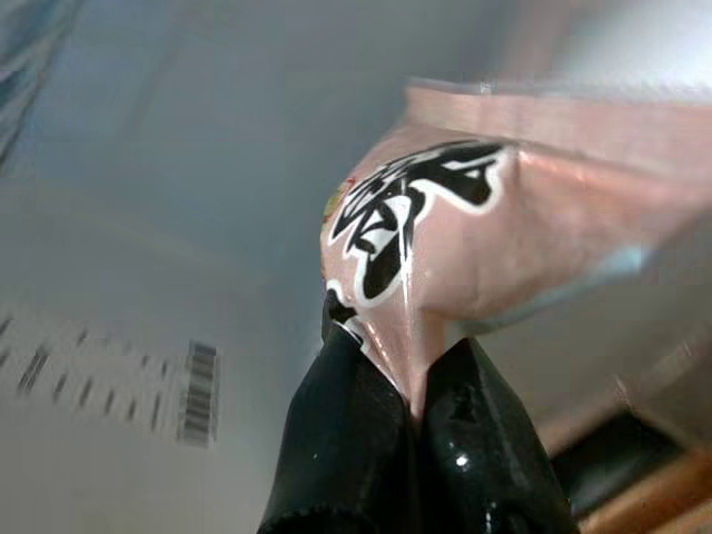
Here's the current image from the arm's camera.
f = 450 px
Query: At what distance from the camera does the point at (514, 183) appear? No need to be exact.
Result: 7 centimeters
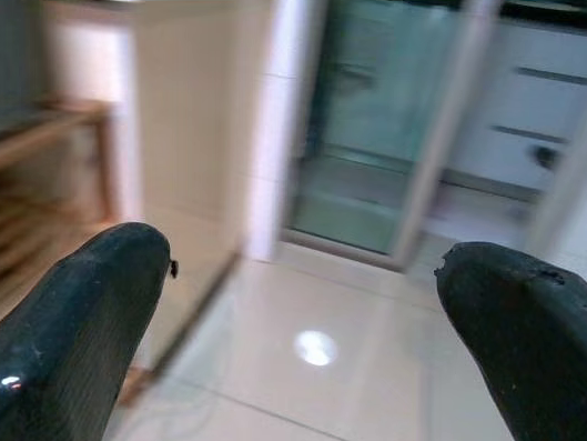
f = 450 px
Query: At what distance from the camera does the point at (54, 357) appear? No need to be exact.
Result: 6 centimeters
